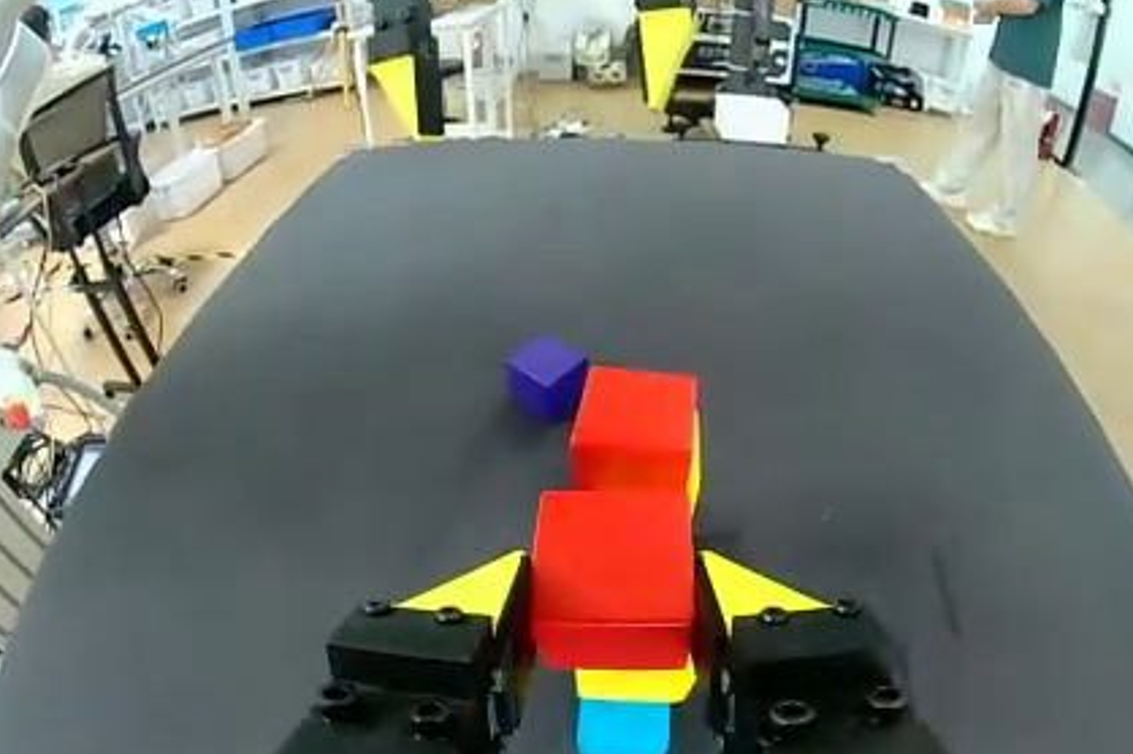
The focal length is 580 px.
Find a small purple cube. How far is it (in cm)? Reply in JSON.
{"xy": [546, 372], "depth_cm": 28.9}
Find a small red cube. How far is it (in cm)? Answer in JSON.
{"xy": [635, 413], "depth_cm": 14.9}
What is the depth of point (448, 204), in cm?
49.5
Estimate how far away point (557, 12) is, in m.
3.486
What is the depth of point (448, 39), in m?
2.855
